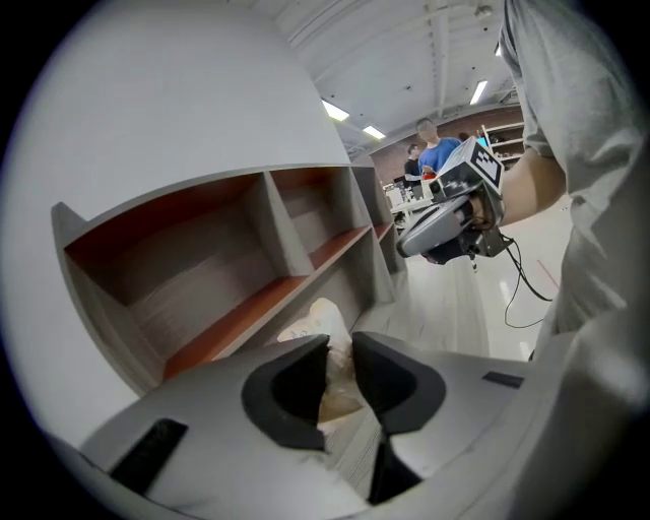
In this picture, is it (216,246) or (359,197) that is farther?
(359,197)

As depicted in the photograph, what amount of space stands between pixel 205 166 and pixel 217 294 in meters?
0.28

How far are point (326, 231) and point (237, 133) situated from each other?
40.8 cm

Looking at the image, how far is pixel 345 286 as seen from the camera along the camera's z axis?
570 mm

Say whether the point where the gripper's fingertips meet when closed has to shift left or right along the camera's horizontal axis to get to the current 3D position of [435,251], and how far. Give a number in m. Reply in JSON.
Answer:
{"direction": "right", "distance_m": 0.130}

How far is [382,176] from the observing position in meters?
4.85

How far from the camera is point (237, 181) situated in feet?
0.68

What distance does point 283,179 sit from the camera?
0.32 meters

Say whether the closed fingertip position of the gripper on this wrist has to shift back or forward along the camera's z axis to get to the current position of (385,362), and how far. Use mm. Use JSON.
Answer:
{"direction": "back", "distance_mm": 40}

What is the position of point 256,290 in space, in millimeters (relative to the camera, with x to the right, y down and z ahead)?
(-173, 78, 319)

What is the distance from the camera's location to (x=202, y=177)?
155mm

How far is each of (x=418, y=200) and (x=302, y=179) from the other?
8.112 ft

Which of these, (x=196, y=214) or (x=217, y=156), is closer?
(x=196, y=214)

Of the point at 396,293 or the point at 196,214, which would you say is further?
the point at 396,293

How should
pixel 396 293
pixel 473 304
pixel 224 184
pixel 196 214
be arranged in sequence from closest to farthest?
1. pixel 224 184
2. pixel 196 214
3. pixel 473 304
4. pixel 396 293

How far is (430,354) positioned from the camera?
2.42 inches

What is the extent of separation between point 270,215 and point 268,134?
33.9 cm

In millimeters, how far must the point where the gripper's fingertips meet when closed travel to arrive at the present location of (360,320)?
523

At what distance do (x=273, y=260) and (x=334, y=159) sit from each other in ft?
1.84

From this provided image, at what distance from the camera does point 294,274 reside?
1.034ft

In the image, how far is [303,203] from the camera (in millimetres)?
461

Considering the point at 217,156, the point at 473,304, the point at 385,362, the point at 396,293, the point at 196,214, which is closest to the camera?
the point at 385,362

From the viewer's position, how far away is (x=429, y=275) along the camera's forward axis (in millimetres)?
636

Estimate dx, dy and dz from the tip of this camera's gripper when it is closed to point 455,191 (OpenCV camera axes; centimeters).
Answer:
(15.3, -13.9, 5.2)

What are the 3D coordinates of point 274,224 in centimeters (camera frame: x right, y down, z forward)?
(-11.2, -6.0, 27.7)

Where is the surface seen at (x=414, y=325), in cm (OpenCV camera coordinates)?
(26.7, 22.8, 44.4)

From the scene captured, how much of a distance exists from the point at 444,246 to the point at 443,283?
0.49 meters
